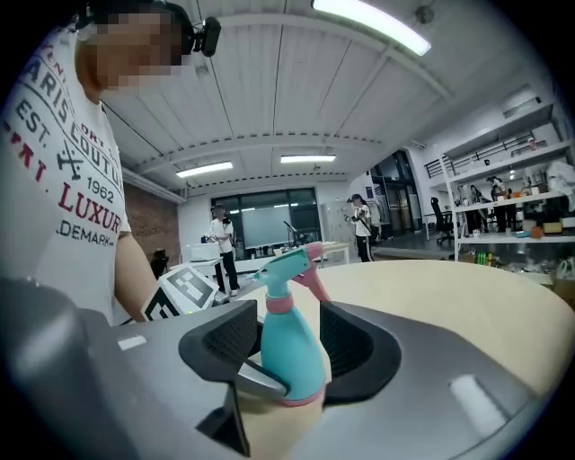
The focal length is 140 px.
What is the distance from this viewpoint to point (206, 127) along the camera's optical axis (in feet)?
5.521

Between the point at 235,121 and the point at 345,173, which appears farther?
the point at 345,173

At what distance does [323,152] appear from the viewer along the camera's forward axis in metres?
2.937

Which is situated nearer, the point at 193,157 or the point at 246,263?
the point at 193,157

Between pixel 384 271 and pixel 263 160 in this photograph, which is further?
pixel 263 160

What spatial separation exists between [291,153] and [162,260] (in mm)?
3633

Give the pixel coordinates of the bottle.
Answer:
[290,351]

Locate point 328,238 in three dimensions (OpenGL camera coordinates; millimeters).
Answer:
(1268, -165, -4170)

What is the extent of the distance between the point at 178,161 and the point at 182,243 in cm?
275.7

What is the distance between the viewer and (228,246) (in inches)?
93.98

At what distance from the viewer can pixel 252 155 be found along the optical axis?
2.814 m

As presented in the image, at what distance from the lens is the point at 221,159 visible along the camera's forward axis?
2697mm

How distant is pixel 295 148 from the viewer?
2.761 meters

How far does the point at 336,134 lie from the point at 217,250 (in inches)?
123.86

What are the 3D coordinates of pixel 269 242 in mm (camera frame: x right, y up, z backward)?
(-595, -292, -4429)

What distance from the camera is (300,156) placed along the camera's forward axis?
2.525 metres

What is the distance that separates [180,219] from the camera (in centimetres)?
378.3

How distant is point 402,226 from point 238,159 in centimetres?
664.9
